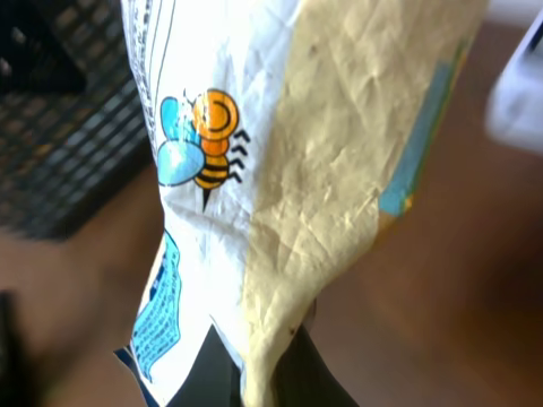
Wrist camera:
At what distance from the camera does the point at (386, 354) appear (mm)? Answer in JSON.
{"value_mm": 299}
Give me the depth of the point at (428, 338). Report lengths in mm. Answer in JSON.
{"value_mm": 293}
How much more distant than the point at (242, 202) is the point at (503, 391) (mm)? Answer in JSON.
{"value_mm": 183}
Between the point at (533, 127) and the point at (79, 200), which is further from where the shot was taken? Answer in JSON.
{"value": "point at (79, 200)"}
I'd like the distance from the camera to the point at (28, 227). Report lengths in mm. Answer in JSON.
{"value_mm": 524}
